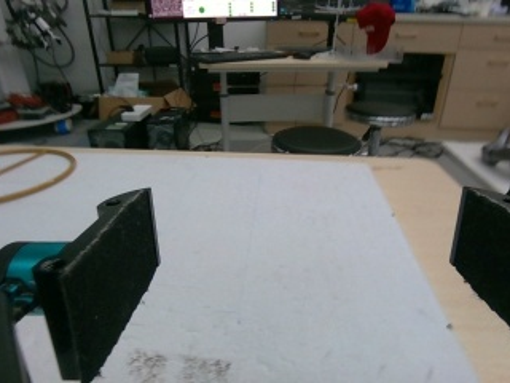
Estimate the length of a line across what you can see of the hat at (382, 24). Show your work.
True size ≈ 11.6 cm
Edges: (365, 30), (393, 21)
Size in the image = sqrt((393 - 365)^2 + (30 - 21)^2) = 29 px
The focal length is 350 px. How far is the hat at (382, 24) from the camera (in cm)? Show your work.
Depth = focal length * true size / size in the image = 350 * 11.6 / 29 = 140.0 cm
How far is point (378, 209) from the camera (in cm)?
31.4
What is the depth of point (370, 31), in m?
1.439
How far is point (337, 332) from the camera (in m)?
0.188
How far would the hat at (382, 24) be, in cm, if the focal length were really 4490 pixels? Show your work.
Depth = focal length * true size / size in the image = 4490 * 11.6 / 29 = 1796.0 cm
